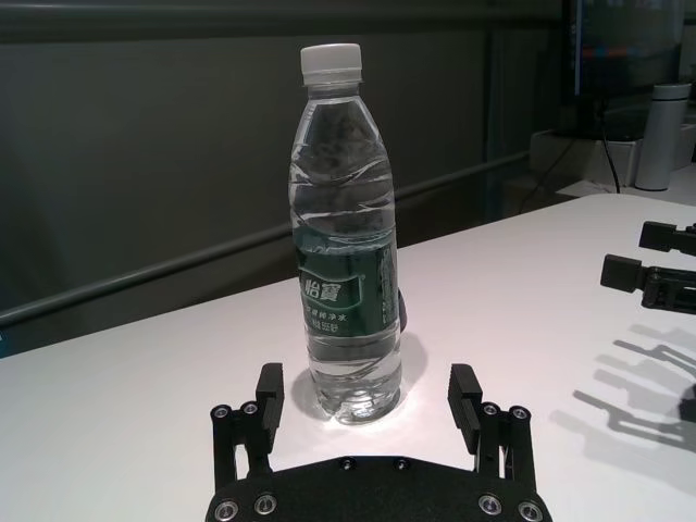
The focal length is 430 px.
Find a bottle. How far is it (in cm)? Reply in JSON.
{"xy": [347, 251], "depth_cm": 23.5}
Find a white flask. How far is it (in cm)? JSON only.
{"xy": [661, 137], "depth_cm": 88.3}
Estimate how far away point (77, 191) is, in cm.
74.8
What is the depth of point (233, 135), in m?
0.868
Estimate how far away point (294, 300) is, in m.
0.452
